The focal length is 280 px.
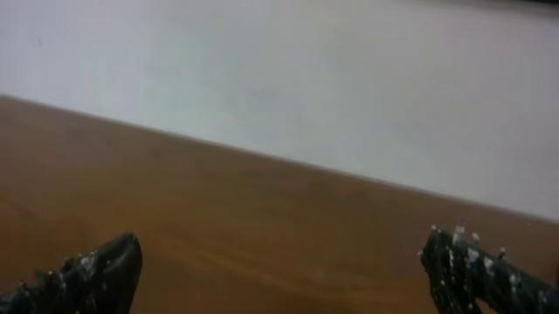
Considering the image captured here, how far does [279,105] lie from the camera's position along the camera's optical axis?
0.61 meters

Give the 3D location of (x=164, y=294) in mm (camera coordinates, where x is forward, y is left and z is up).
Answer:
(294, 117, -145)

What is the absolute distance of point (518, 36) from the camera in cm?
48.8

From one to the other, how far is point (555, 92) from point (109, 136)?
2.865ft

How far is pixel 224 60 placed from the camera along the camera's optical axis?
597 millimetres

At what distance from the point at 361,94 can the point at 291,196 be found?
0.836 feet

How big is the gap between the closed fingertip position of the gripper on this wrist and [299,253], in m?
0.30

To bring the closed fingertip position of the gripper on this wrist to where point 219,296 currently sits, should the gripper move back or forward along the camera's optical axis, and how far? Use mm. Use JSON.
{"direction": "forward", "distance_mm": 206}

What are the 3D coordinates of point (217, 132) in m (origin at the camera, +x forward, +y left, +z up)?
(0.664, 0.140, 0.055)

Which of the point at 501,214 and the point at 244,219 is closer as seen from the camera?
the point at 244,219

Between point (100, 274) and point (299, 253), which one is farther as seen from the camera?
point (299, 253)

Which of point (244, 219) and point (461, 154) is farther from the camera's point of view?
point (461, 154)

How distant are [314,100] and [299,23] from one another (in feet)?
0.50

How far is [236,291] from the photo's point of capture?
0.31m

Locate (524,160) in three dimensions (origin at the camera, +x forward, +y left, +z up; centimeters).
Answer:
(56.3, -49.7, -0.9)

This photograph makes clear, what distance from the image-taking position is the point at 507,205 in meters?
0.59

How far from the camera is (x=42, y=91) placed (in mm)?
714

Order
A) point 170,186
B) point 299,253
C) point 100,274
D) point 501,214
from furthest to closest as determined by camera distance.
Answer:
point 501,214 → point 170,186 → point 299,253 → point 100,274

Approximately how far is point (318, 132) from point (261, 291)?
1.254ft

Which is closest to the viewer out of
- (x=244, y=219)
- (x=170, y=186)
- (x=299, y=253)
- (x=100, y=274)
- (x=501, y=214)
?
(x=100, y=274)

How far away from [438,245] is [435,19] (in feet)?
1.80

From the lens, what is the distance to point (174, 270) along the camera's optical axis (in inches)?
12.64

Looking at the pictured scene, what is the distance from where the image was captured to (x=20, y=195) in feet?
1.29

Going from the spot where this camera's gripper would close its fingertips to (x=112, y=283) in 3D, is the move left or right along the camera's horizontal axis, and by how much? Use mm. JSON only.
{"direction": "left", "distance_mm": 47}

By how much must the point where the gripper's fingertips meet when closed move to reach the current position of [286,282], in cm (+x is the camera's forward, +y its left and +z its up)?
(23.5, -1.1, -11.3)

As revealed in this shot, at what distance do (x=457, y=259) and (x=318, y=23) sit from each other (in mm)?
539

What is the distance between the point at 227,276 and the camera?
1.068 ft
